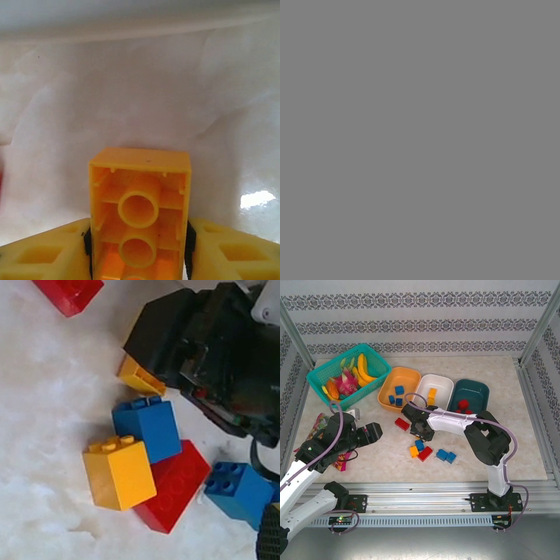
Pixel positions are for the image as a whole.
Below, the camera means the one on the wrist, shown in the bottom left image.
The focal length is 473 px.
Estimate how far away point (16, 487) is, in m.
0.304
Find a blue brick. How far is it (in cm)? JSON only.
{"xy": [148, 426], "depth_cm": 32.7}
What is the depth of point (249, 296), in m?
0.276
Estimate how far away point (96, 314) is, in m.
0.358
